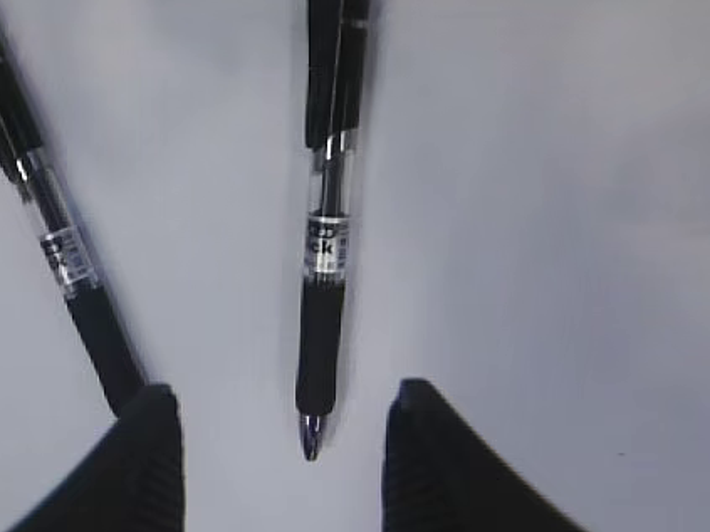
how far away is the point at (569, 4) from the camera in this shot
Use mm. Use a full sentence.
The z-distance from the camera to the point at (569, 4) is 206 mm.

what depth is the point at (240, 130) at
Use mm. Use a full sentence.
The camera sees the point at (240, 130) at a depth of 223 mm.

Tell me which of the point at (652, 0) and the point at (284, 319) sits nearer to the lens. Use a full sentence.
For the point at (652, 0) versus the point at (284, 319), closer to the camera is the point at (652, 0).

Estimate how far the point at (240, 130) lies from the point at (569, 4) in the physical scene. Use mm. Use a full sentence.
As the crow flies, the point at (569, 4) to the point at (240, 130) is 90 mm.

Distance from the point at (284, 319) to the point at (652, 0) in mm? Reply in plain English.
Straight-line distance, the point at (652, 0) to the point at (284, 319): 125 mm.

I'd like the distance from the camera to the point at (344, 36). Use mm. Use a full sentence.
Relative to the camera, the point at (344, 36) sits at a depth of 205 mm.

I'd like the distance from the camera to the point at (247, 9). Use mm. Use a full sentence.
The camera sees the point at (247, 9) at a depth of 214 mm.

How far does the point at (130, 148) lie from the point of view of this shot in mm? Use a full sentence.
The point at (130, 148) sits 228 mm from the camera.

